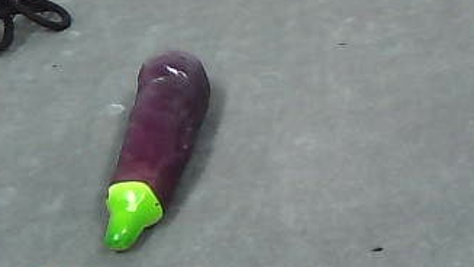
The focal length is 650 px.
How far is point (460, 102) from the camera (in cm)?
42.7
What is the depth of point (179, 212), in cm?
34.5
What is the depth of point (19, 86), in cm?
47.4
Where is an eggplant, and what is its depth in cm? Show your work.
Pixel: (173, 87)
Endpoints: (121, 143), (187, 160)
Apparent size = √((187 − 121)² + (160 − 143)²) = 68 px
Physical size ≈ 3.6 cm
Depth = focal length × physical size / apparent size = 650 × 3.6 / 68 = 34.4 cm
